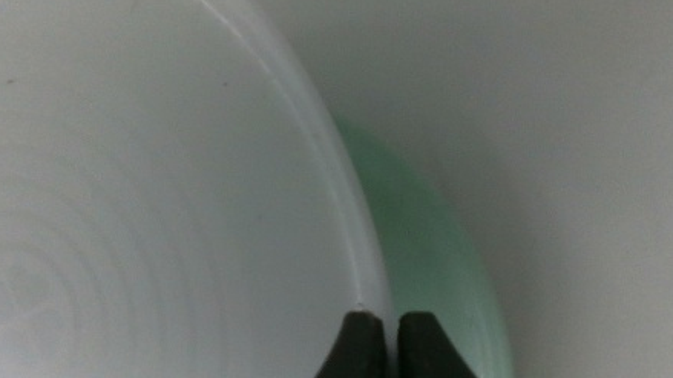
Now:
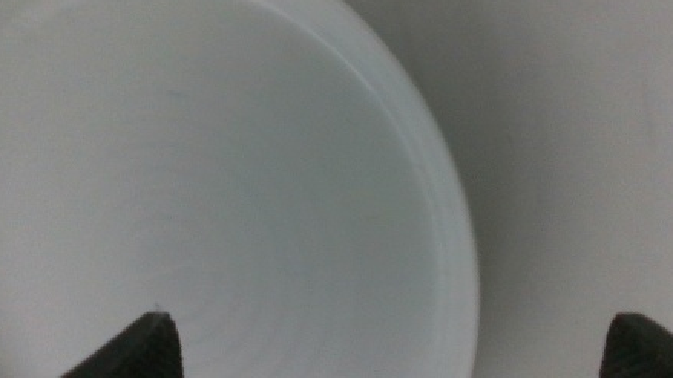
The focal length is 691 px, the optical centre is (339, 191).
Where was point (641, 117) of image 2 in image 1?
[632, 240]
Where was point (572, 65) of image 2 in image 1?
[568, 199]
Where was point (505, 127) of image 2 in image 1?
[515, 253]
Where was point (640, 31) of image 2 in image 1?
[622, 169]
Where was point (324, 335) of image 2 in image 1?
out of view
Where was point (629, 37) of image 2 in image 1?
[614, 174]
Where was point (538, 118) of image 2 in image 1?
[543, 245]
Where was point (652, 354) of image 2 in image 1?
on the gripper
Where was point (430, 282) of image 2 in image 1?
out of view
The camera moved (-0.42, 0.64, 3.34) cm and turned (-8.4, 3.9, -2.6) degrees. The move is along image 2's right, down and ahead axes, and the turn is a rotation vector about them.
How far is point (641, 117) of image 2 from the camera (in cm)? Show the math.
Match in image 1: (632, 240)
Lens distortion: small
Without the rotation = (632, 240) rotated by (8.4, -3.9, 2.6) degrees = (578, 150)
Disparity in x = 578 − 641 = -63 px
Pixels from centre = 578 − 339 = 239 px
Depth = (focal length × move right − pixels from centre × move ahead) ÷ disparity = (691 × (-0.42) − 239 × 3.34) ÷ (-63) = (-290.22 − 798.26) ÷ (-63) = -1088.48 ÷ (-63) = 17.3 cm
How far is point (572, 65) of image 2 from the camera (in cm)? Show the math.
Match in image 1: (568, 199)
Lens distortion: small
Without the rotation = (568, 199) rotated by (8.4, -3.9, 2.6) degrees = (520, 107)
Disparity in x = 520 − 572 = -52 px
Pixels from centre = 520 − 339 = 181 px
Depth = (focal length × move right − pixels from centre × move ahead) ÷ disparity = (691 × (-0.42) − 181 × 3.34) ÷ (-52) = (-290.22 − 604.54) ÷ (-52) = -894.76 ÷ (-52) = 17.2 cm
